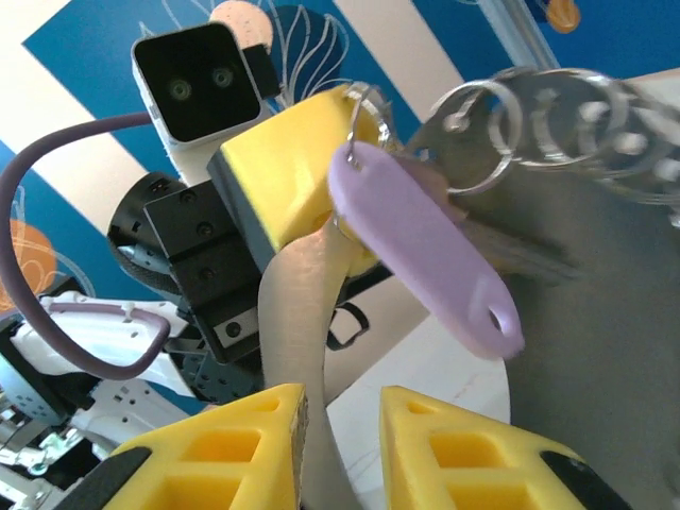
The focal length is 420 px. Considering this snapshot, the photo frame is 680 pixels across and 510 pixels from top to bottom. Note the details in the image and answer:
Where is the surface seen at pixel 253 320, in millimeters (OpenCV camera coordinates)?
(-33, 25, 163)

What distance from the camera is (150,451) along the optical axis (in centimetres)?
6.3

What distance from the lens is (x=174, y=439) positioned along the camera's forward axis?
6.7 centimetres

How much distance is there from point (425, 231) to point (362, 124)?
0.031m

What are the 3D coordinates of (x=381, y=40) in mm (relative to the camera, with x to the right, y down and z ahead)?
(75, -365, 708)

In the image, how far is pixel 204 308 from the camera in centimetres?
15.8

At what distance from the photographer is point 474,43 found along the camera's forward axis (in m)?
0.741

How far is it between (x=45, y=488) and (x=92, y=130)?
1.334 metres

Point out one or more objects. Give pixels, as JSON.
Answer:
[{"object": "lilac-headed key", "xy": [424, 251]}, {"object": "keyring", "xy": [563, 106]}]

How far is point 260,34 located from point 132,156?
28.5 centimetres

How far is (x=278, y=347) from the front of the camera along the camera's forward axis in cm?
10.8

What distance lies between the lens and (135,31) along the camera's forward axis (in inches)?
24.80

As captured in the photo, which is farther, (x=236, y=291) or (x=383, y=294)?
(x=383, y=294)

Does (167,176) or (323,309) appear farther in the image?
(167,176)

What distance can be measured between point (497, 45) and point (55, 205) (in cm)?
80.2

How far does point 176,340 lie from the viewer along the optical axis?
11.55 inches

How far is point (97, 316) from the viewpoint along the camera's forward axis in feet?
1.119

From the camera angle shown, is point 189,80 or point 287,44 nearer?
point 189,80
